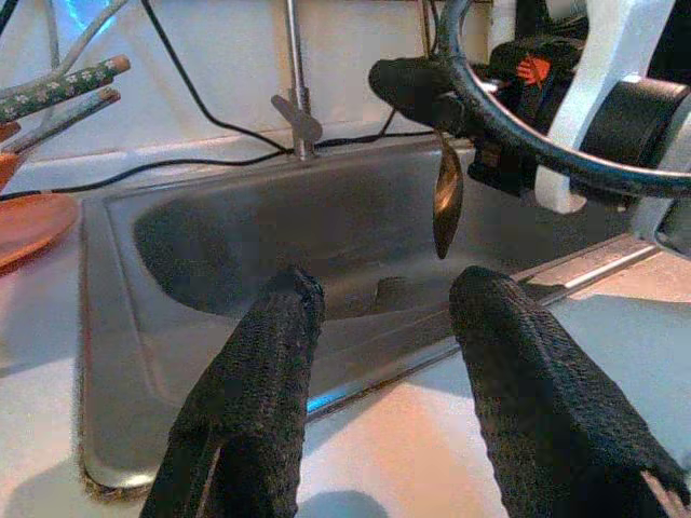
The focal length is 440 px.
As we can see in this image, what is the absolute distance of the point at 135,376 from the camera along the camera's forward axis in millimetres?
143

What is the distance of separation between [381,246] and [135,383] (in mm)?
480

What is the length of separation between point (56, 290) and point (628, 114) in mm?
281

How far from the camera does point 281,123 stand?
57.4 centimetres

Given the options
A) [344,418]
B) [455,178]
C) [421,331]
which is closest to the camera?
[344,418]

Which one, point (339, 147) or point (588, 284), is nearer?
point (588, 284)

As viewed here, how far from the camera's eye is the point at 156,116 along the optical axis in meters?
0.493

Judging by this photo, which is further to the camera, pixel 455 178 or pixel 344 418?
pixel 455 178

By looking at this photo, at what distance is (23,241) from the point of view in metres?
0.301

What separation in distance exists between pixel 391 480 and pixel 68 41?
1.662ft

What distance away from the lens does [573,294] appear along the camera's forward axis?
0.658 feet

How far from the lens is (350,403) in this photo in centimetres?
13.2

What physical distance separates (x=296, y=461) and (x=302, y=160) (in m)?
0.498

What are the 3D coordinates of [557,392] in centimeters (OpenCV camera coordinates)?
(3.0, 1.9, 6.2)

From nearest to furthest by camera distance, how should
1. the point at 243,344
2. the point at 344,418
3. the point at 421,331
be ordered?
the point at 243,344 → the point at 344,418 → the point at 421,331

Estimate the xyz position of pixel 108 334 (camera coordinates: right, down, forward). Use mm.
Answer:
(-95, 29, 173)

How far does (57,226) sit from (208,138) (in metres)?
0.250

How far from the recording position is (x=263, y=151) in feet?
1.841

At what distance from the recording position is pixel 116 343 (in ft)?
0.540

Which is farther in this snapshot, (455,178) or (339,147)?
(339,147)

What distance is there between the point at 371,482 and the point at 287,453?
0.160 feet

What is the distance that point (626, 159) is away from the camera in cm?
14.5

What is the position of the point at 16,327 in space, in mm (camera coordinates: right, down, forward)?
(-155, 31, 203)
